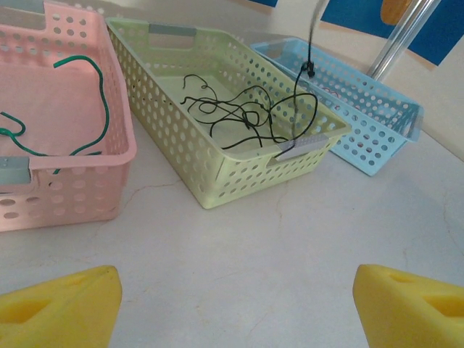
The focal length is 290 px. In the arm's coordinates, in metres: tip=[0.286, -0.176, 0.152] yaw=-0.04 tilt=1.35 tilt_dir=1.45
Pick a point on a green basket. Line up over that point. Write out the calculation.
Green basket: pixel (232, 170)
Going straight down, the gripper lands: below the picture
Error right in the picture ≈ 0.021 m
Error up in the picture ≈ 0.149 m
Picture right, in the arm's axes = (cos(yaw), sin(yaw)) = (cos(-0.04), sin(-0.04)) = (0.999, -0.040)
Picture up, in the arm's axes = (-sin(yaw), cos(yaw)) = (0.040, 0.999)
Move = error right × picture right + error up × picture up = 0.021 × (0.999, -0.040) + 0.149 × (0.040, 0.999) = (0.027, 0.148) m
Target = tip + move = (0.286, -0.176) + (0.027, 0.148) = (0.313, -0.028) m
Length of the move = √(0.027² + 0.148²) = 0.150 m
Lined up before the move (within 0.02 m)? 0.150 ≥ 0.02, so no
